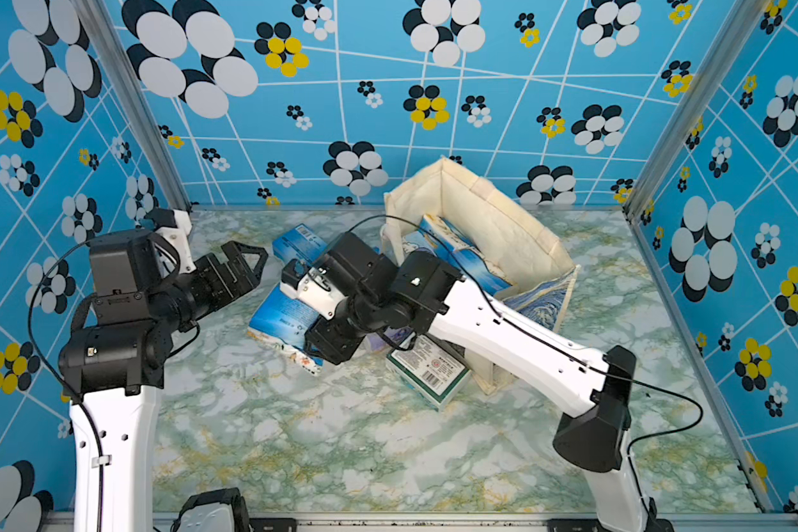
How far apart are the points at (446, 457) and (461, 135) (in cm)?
69.8
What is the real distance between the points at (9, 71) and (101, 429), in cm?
59.4
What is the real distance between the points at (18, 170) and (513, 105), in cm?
93.5
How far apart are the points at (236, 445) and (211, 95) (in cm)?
71.6
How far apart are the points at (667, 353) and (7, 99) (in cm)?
124.7
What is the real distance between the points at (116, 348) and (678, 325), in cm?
111.2
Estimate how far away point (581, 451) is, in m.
0.50
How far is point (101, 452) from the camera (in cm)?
39.5
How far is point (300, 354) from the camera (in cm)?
71.0
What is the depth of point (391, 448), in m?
0.85
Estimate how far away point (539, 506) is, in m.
0.79
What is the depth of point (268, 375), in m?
0.95
